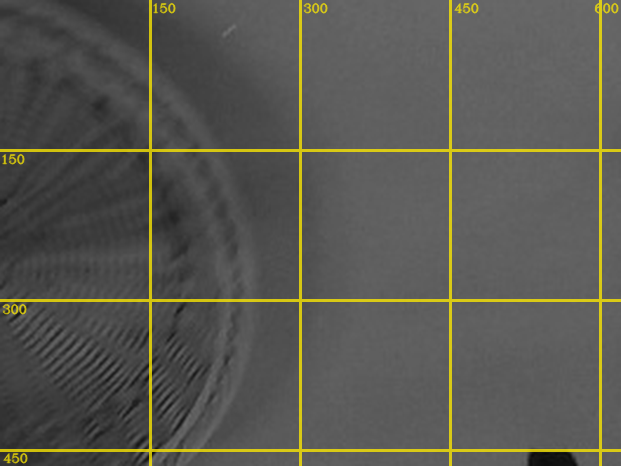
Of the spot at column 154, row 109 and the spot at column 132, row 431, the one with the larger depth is the spot at column 132, row 431.
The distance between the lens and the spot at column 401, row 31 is 0.456 m.
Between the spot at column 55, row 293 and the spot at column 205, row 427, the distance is 0.105 m.
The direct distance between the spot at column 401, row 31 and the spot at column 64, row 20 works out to 0.166 m.
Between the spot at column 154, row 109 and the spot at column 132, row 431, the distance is 0.182 m.
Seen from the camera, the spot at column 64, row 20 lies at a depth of 0.392 m.
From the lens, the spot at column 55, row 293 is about 0.481 m away.
